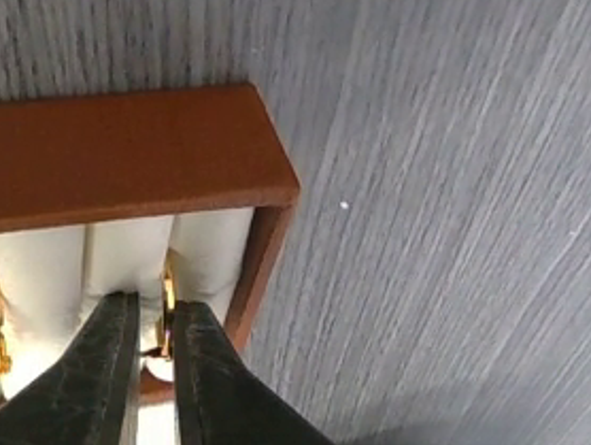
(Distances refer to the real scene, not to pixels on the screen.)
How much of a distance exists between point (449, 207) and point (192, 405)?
10.7cm

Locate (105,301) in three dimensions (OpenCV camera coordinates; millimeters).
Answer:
(-31, 13, 133)

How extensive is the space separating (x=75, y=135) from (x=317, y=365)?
0.407 ft

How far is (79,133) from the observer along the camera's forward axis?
0.120 metres

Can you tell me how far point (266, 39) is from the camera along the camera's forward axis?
5.14 inches

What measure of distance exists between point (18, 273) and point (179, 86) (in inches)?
1.53

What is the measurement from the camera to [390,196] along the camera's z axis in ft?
0.576

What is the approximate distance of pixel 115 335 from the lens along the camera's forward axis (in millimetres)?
116

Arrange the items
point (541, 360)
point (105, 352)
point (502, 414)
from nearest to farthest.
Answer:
1. point (105, 352)
2. point (541, 360)
3. point (502, 414)

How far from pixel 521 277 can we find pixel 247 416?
5.90 inches

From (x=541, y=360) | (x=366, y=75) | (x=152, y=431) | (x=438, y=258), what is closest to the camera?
(x=366, y=75)

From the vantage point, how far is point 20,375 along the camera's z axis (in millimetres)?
141

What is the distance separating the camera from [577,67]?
16.3cm

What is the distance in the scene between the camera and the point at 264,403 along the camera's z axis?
93 millimetres

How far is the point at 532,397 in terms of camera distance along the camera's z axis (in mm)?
300

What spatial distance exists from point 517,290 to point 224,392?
15.0 centimetres

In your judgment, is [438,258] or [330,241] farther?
[438,258]

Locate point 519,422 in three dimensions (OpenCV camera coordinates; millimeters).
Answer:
(80, 72, 316)

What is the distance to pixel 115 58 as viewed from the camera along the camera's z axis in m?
0.122

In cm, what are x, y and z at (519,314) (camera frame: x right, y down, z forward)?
(6.1, 2.5, 24.2)

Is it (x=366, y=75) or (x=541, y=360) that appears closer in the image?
(x=366, y=75)

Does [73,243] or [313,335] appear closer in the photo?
[73,243]

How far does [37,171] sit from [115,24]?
24 mm
